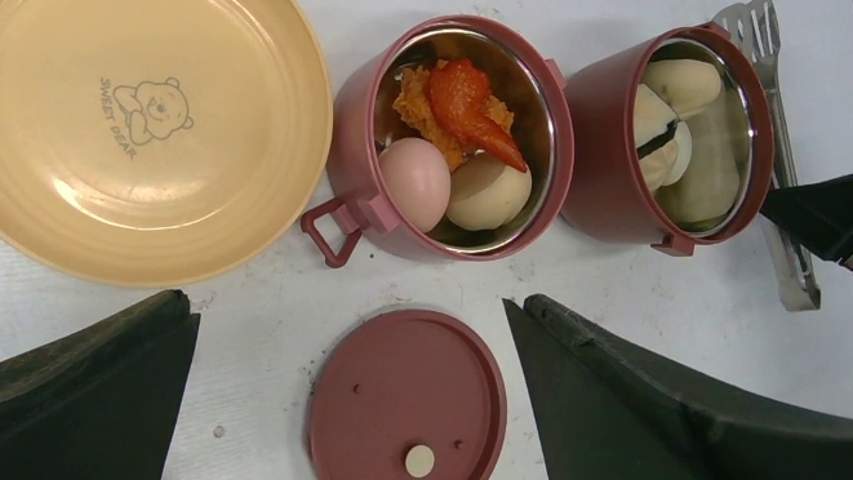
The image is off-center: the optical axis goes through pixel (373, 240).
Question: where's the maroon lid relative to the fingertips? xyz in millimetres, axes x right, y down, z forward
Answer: (29, 86, 224)

